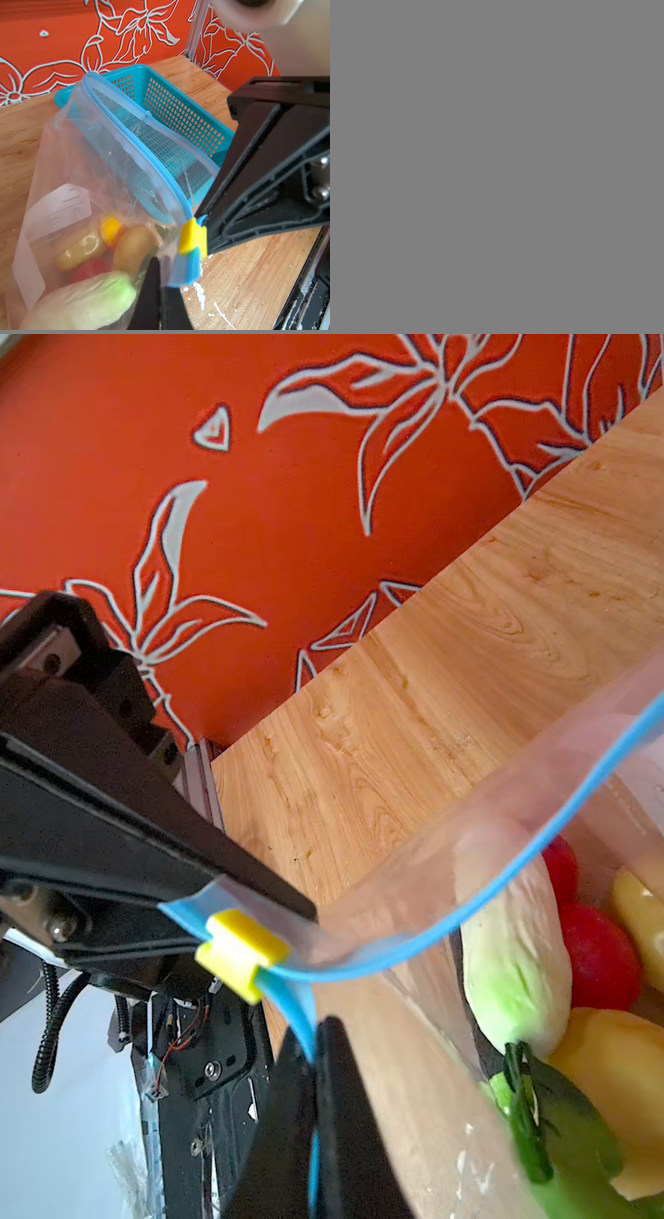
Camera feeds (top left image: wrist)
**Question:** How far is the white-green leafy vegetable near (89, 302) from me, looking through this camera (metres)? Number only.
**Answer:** 0.206

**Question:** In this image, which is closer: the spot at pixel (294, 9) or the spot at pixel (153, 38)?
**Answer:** spot at pixel (294, 9)

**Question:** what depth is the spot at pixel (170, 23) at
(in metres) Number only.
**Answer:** 0.687

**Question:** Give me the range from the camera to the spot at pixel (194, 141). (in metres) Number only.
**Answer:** 0.488

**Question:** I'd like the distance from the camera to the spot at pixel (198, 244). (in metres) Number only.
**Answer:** 0.089

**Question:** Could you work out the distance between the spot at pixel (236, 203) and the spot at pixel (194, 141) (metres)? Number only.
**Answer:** 0.404

